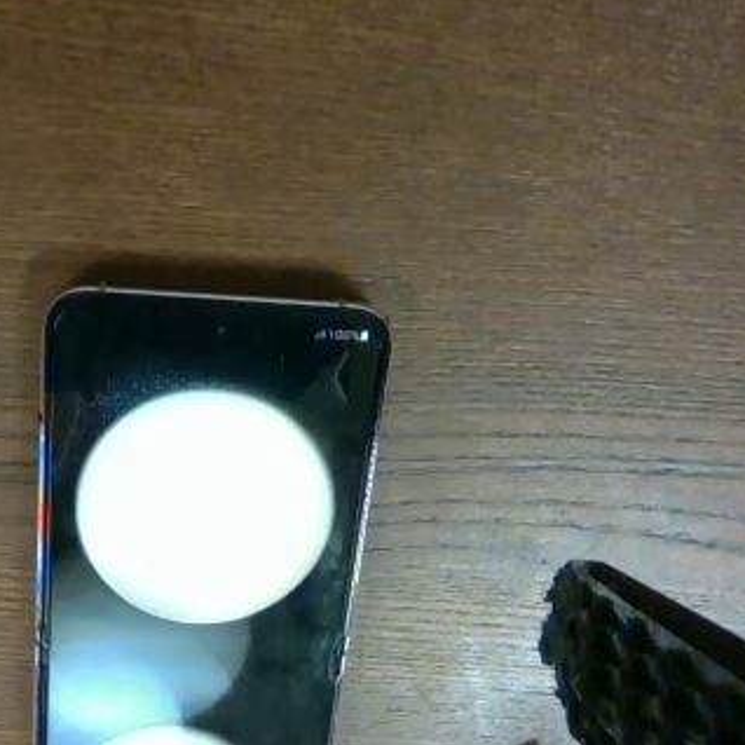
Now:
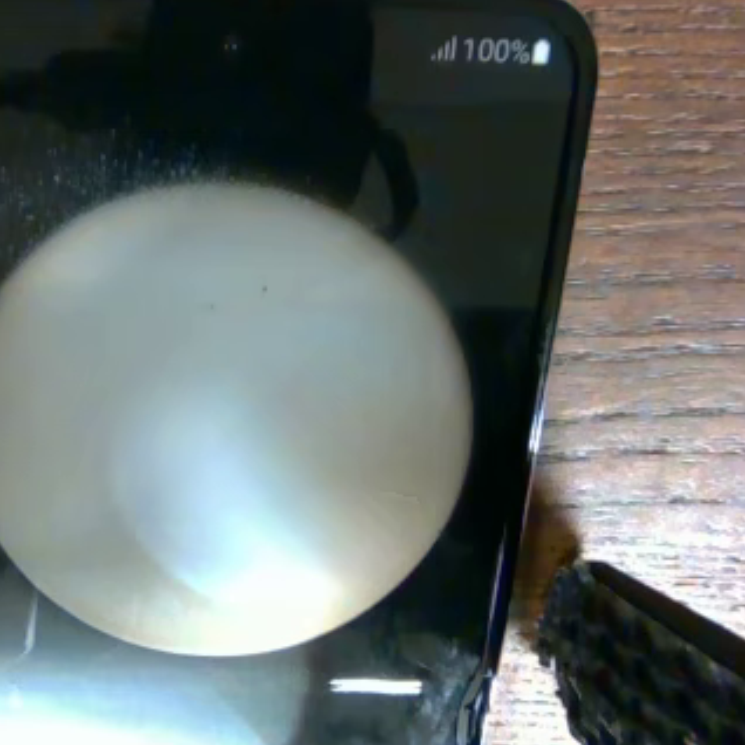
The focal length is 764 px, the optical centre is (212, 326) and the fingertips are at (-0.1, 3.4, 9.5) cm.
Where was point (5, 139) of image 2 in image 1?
[112, 368]
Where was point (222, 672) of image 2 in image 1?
[204, 633]
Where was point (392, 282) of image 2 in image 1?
[295, 437]
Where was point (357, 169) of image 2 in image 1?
[278, 385]
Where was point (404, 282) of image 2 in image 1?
[301, 437]
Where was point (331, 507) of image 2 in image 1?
[262, 547]
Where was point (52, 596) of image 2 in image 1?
[118, 592]
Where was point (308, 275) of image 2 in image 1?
[255, 433]
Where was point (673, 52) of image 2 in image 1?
[430, 328]
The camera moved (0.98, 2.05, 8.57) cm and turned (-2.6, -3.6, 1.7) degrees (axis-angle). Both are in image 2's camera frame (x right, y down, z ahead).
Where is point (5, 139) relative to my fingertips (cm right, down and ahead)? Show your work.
Match in image 1: (112, 368)
Lens distortion: small
With the camera's turn undone = (112, 368) rotated by (2.6, 3.6, -1.7) degrees = (161, 335)
Parallax in y = 335 - 139 = 196 px
Pixels from centre = 335 - 326 = 9 px
Depth = (focal length · move down - pixels from centre · move ahead) / parallax = (764 · 2.05 - 9 · 8.57) / 196 = (1566.2 - 77.13) / 196 = 1489.07 / 196 = 7.6 cm
Right of the camera = (x - centre x) · depth / focal length = (5 - 212) · 7.6 / 764 = -2.1 cm
Down from the camera = (y - centre y) · depth / focal length = (139 - 326) · 7.6 / 764 = -1.9 cm
Offset = (right, down, depth) - fingertips = (-2.1, -1.9, 7.6) - (-0.1, 3.4, 9.5) = (-2.0, -5.3, -1.9) cm
Is that point where the fingertips would close? no
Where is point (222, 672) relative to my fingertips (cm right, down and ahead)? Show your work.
Match in image 1: (204, 633)
Lens distortion: small
With the camera's turn undone = (204, 633) rotated by (2.6, 3.6, -1.7) degrees = (260, 593)
Parallax in y = 593 - 672 = -79 px
Pixels from centre = 593 - 326 = 267 px
Depth = (focal length · move down - pixels from centre · move ahead) / parallax = (764 · 2.05 - 267 · 8.57) / (-79) = (1566.2 - 2288.19) / (-79) = -721.99 / (-79) = 9.1 cm
Right of the camera = (x - centre x) · depth / focal length = (222 - 212) · 9.1 / 764 = 0.1 cm
Down from the camera = (y - centre y) · depth / focal length = (672 - 326) · 9.1 / 764 = 4.1 cm
Offset = (right, down, depth) - fingertips = (0.1, 4.1, 9.1) - (-0.1, 3.4, 9.5) = (0.2, 0.7, -0.4) cm
Is that point where the fingertips would close? yes
